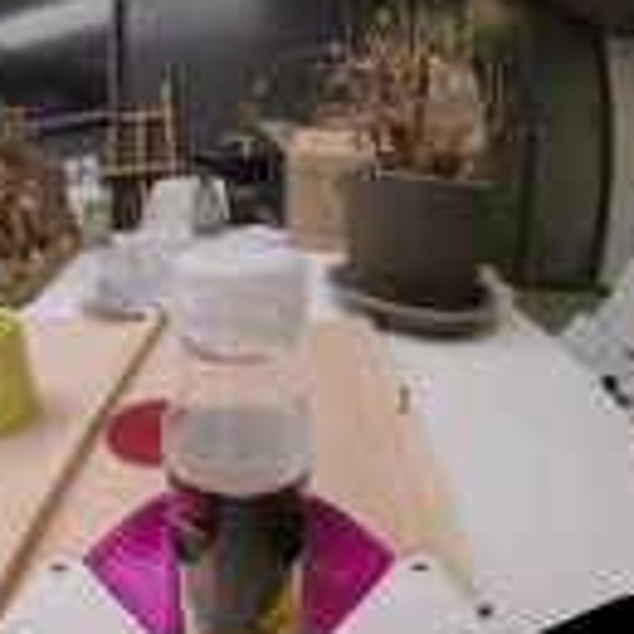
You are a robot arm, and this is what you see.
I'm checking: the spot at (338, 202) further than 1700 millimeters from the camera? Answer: no
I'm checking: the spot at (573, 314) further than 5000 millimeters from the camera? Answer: no
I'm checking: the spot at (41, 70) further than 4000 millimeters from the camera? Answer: no
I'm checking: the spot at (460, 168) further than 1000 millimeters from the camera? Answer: no
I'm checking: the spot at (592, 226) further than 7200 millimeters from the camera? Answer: no
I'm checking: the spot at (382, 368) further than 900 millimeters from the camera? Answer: no
